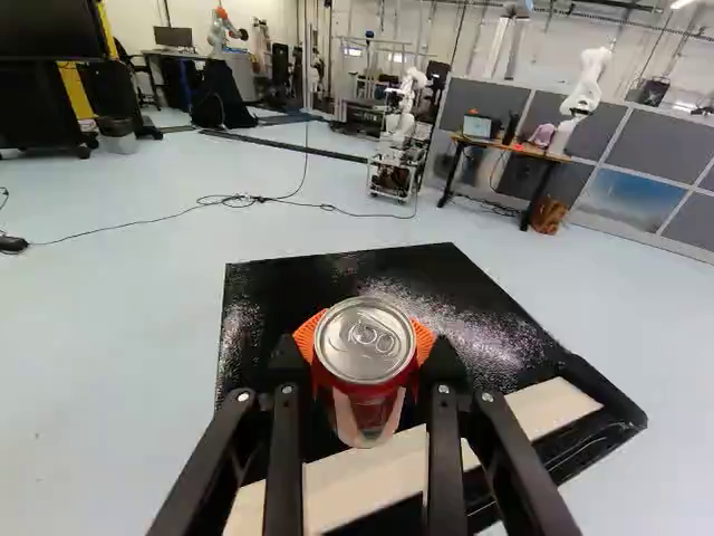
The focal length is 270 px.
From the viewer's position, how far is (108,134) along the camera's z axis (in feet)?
9.797

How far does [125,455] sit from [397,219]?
2417 mm

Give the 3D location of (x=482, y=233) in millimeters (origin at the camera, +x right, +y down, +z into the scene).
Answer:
(1118, -477, 2630)

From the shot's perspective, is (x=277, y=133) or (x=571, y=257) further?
(x=277, y=133)

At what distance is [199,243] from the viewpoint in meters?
1.897

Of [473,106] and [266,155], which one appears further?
[266,155]

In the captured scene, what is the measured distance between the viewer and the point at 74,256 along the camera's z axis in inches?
64.08

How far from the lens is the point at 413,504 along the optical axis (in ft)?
0.777

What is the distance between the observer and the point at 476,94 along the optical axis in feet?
9.167

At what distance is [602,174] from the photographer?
2.766 metres

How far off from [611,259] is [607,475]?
7.472 ft

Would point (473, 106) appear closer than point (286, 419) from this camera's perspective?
No

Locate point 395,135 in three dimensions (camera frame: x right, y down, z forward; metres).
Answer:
(0.265, -1.458, 2.643)

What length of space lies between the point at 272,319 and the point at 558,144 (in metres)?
3.125

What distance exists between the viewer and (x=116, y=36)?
4.457 m

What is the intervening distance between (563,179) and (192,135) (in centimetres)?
525.1

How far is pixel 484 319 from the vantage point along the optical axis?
0.431m

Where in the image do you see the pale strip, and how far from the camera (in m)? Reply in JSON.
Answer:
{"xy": [548, 407], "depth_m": 0.318}
